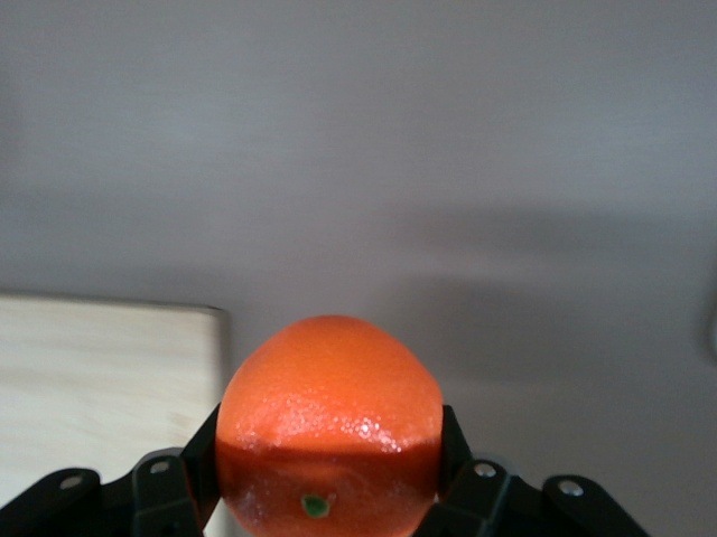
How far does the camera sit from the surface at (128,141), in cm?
About 30.6 cm from the camera.

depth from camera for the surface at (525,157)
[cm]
Estimated at 29.9 cm.

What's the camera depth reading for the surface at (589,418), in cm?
Close to 33.8 cm.

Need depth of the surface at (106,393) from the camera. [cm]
Depth: 33.3 cm.

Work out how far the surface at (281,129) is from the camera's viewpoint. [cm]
About 30.1 cm from the camera.

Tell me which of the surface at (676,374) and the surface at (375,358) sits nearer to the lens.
That would be the surface at (375,358).

